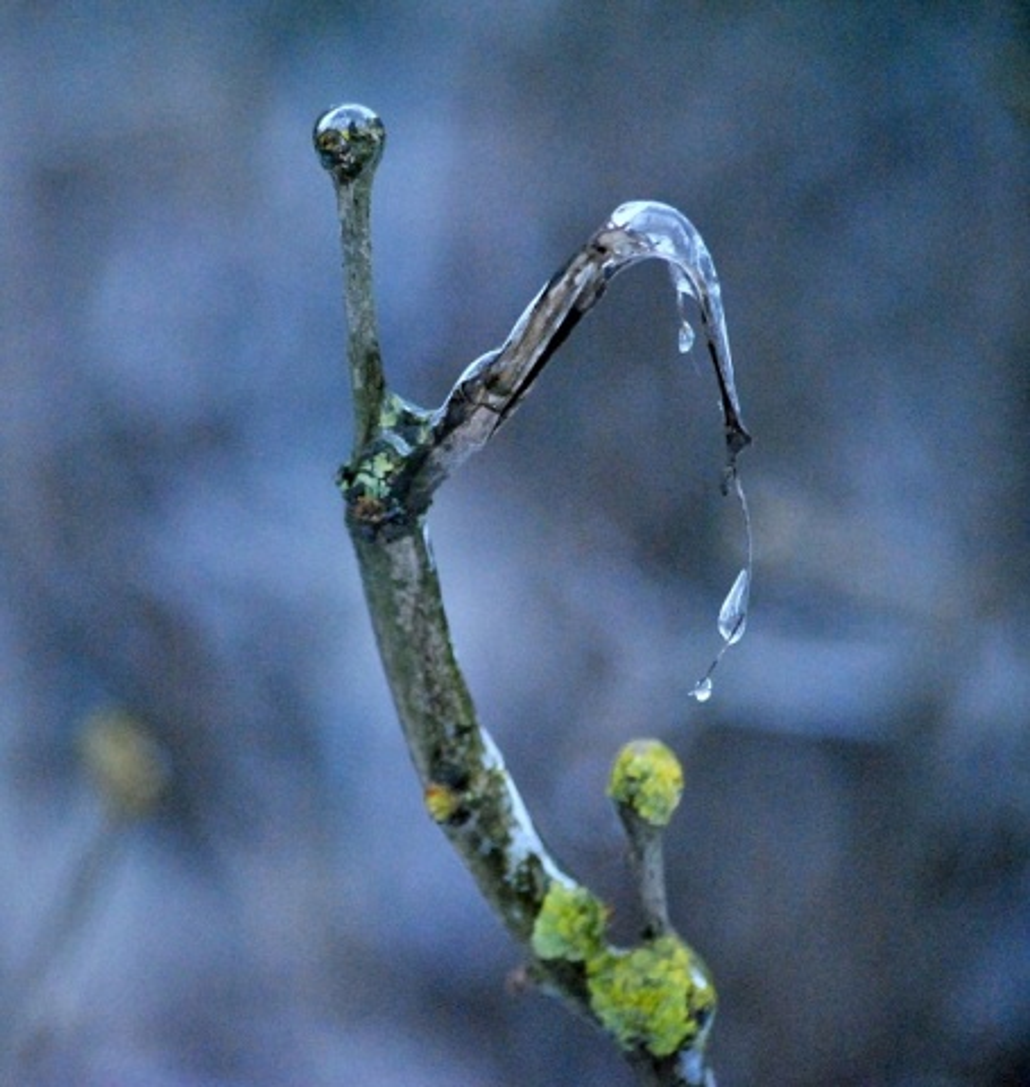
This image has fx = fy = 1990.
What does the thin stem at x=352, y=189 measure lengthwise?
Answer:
2.1 cm
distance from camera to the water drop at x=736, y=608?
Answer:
13.5 cm
